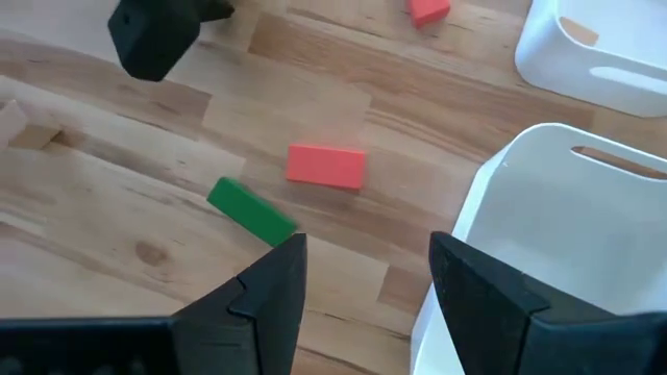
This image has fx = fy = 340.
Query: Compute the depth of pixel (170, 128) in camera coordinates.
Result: ~304 mm
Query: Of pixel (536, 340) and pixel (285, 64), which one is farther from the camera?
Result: pixel (285, 64)
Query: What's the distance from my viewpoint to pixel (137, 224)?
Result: ~304 mm
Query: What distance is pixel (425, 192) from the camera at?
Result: ~275 mm
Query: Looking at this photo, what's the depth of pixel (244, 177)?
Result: ~294 mm
